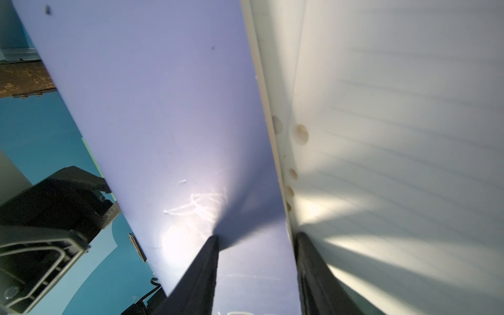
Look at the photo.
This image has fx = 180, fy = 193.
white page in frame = yes
